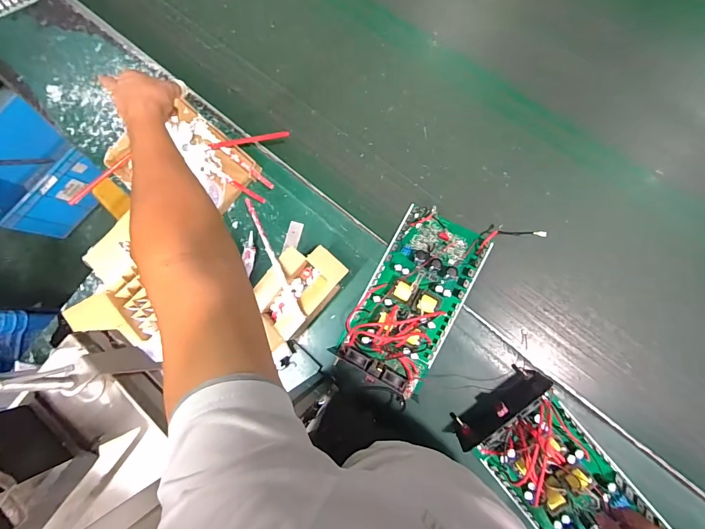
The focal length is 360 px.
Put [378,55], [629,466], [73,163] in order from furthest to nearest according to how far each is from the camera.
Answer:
[73,163] > [378,55] > [629,466]

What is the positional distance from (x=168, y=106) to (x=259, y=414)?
0.42 meters

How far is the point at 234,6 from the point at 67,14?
1.508 ft

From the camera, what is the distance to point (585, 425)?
25.70 inches

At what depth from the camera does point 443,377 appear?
0.70m

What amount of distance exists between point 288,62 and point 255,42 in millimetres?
103

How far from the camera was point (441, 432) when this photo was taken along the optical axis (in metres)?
0.68

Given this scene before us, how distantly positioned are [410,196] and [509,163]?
0.688ft

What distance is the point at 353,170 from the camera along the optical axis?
2.617 ft

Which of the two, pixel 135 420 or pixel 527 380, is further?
pixel 527 380

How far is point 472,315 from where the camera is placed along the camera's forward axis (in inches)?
28.01

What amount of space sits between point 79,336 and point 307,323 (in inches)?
17.72

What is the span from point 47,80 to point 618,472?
1.53m

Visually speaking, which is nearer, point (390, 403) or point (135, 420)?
point (135, 420)

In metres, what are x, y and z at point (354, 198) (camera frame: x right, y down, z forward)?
(0.005, -0.145, 0.786)

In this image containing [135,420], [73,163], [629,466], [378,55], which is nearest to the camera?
[135,420]

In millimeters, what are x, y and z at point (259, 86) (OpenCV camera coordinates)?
(-217, -417, 840)

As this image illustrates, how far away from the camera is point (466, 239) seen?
72.9cm

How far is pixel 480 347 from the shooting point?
0.70 m

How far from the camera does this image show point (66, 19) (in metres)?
0.95

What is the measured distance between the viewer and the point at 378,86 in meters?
0.80

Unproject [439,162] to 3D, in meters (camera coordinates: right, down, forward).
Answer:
(0.185, -0.215, 0.762)

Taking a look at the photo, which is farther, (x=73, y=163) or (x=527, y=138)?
(x=73, y=163)
